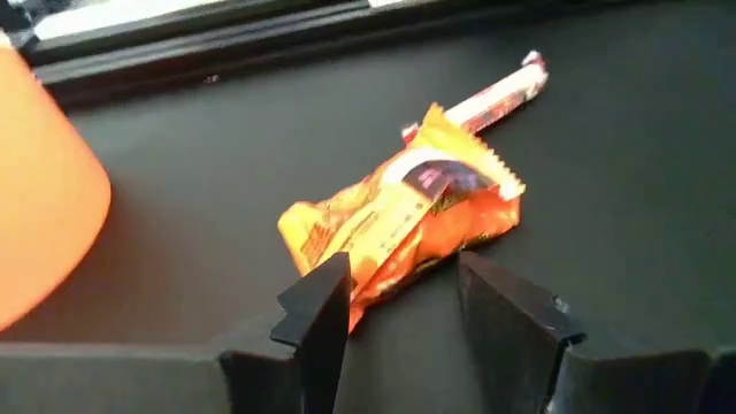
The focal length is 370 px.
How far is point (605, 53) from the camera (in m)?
0.187
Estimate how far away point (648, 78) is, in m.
0.170
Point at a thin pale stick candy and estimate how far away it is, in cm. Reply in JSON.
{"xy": [495, 99], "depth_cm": 16.0}
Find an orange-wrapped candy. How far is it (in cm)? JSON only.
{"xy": [396, 220], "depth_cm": 11.6}
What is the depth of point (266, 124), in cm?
19.6
